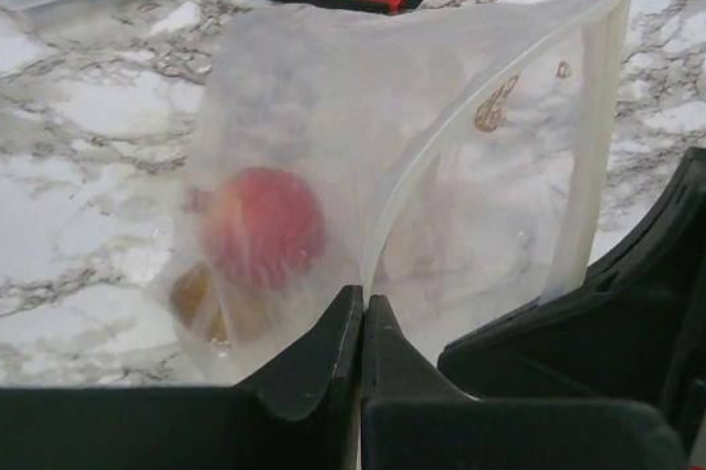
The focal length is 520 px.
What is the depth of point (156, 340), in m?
0.364
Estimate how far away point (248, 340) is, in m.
0.351
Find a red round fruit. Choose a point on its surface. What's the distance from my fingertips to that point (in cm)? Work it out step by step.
Where the fingertips would meet: at (361, 306), depth: about 14.9 cm
Red round fruit: at (265, 222), depth: about 34.3 cm
Ahead = object depth - fingertip depth = 34.3 - 14.9 = 19.4 cm
Right of the fingertips: about -7.2 cm
Down from the fingertips: about -3.1 cm
Distance = sqrt(ahead^2 + right^2 + down^2) = sqrt(19.4^2 + (-7.2)^2 + (-3.1)^2) = 20.9 cm
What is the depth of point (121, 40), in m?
0.381
